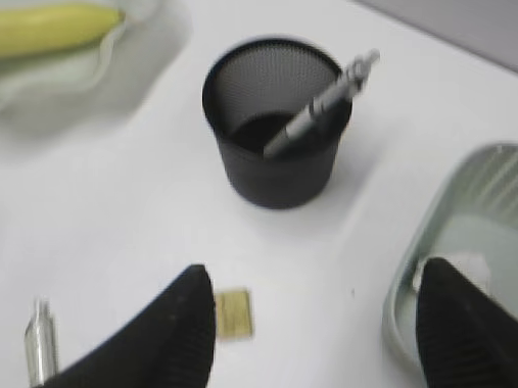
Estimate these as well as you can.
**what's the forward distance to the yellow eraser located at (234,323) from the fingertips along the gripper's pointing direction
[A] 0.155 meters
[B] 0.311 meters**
[A]

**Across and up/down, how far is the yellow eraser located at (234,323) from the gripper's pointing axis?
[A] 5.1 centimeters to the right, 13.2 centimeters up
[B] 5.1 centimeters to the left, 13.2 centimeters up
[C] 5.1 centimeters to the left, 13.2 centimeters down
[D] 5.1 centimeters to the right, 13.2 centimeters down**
[C]

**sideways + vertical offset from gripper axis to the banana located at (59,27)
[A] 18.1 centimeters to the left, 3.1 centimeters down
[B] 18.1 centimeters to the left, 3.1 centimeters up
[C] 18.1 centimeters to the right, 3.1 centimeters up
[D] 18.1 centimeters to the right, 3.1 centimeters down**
[B]

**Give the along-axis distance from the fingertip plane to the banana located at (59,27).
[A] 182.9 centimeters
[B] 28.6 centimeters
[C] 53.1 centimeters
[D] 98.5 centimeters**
[B]

